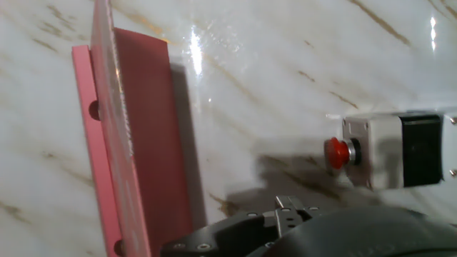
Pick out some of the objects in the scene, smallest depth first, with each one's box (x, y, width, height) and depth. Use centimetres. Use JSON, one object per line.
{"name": "pink metal bracket", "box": [73, 0, 119, 257], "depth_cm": 18.6}
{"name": "red emergency stop button", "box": [325, 137, 25, 32], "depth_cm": 33.1}

